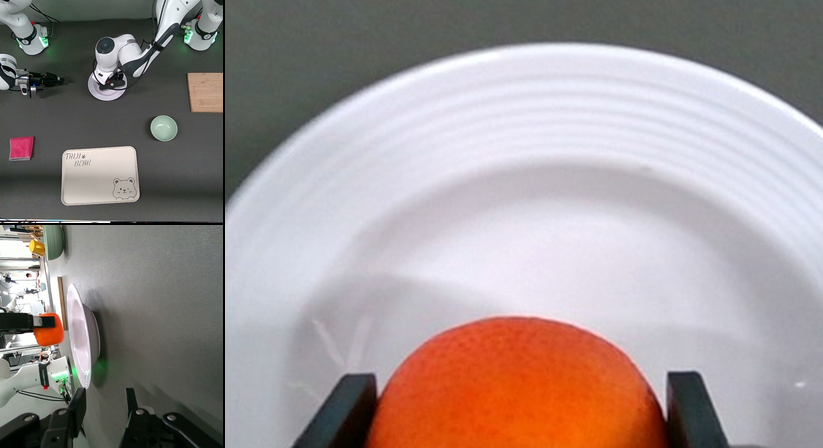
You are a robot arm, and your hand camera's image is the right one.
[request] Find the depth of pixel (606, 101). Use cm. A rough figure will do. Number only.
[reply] 18
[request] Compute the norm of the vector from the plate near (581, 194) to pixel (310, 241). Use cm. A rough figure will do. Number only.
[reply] 7
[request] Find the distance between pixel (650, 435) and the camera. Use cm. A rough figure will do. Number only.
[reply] 14
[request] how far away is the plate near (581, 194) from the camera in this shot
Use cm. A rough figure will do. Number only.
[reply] 20
